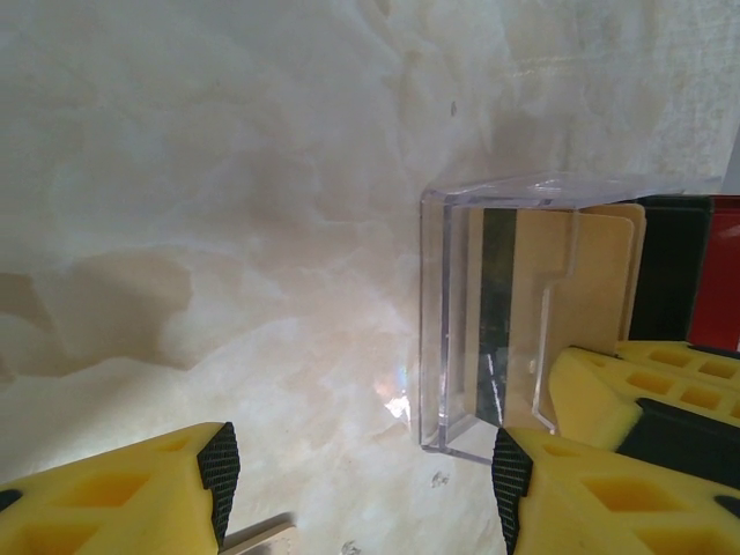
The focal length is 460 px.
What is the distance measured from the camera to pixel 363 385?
154 millimetres

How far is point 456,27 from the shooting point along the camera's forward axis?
0.493ft

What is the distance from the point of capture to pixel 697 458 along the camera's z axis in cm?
10.3

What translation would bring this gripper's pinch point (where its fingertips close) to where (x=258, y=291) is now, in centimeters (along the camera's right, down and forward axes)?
(-2.8, -3.1, 2.5)

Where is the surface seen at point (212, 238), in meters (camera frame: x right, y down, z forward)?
(-0.035, -0.010, 0.107)

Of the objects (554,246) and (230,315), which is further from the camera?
(554,246)

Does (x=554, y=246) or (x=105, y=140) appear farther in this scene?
(x=554, y=246)

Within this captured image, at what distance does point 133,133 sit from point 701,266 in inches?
7.01

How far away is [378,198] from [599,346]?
87mm

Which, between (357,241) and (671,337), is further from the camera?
(671,337)

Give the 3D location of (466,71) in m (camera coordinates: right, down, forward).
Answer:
(0.036, -0.074, 0.158)

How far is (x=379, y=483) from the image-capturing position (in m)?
0.172

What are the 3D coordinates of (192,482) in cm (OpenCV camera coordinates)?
(-2.7, 3.2, 7.1)

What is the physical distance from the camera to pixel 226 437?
8.7cm

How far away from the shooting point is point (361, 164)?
13.4 centimetres

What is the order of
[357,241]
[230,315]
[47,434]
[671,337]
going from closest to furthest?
[47,434] < [230,315] < [357,241] < [671,337]

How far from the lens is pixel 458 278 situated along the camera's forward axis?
0.178m

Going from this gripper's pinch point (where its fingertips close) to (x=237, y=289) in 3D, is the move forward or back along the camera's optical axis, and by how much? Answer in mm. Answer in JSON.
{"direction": "forward", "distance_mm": 21}

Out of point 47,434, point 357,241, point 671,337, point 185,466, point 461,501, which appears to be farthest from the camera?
point 461,501

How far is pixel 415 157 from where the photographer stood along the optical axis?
0.150 m

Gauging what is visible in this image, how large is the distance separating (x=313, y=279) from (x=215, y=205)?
3.6cm

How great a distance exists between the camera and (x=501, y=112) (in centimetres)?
17.8

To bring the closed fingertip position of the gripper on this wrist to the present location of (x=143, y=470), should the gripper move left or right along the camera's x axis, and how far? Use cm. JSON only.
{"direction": "left", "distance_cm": 3.5}

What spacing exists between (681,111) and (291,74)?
357 millimetres

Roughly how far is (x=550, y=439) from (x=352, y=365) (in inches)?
3.02

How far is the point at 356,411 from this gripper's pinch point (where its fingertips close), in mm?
62

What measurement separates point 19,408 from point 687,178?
0.480 metres
